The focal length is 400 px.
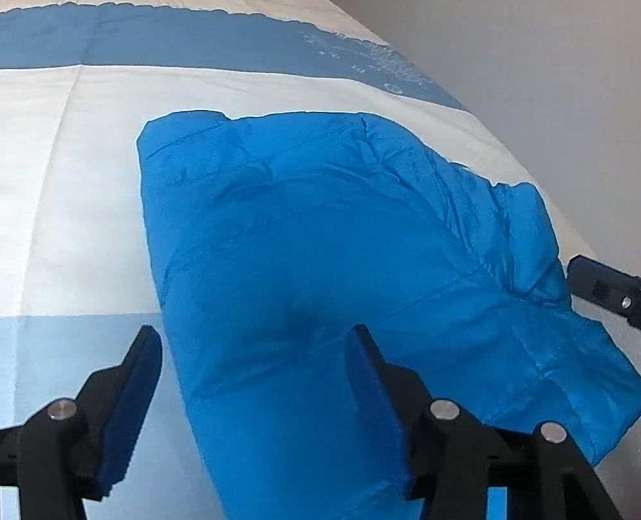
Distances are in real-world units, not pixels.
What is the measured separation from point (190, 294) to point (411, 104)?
19.53 inches

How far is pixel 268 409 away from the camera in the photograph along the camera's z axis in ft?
0.457

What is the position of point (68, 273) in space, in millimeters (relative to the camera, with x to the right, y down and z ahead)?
(-147, 10, 199)

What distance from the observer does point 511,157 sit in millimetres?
574

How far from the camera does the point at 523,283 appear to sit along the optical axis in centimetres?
21.1

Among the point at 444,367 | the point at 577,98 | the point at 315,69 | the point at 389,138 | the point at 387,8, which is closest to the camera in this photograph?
the point at 444,367

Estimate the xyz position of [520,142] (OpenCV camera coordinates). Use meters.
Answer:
(0.639, -0.351, 1.086)

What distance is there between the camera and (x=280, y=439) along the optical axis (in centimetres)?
13.2

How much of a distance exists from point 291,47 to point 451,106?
0.288m

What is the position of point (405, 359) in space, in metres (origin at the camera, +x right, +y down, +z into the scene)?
(0.035, 0.041, 0.157)

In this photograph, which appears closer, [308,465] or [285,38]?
[308,465]

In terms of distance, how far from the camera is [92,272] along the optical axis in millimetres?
206

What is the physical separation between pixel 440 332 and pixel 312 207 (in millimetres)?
87

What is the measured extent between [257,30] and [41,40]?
351 millimetres

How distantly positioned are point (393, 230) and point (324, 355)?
0.075 meters

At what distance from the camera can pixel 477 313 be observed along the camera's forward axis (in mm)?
175

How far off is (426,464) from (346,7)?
215.8cm

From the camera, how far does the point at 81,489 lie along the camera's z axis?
54mm

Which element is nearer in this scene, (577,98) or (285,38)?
(285,38)

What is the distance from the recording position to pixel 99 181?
0.829ft

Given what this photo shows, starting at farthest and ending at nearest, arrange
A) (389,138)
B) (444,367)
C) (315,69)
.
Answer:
(315,69), (389,138), (444,367)

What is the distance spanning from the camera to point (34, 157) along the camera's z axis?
0.244 metres

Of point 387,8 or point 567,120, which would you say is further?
point 387,8
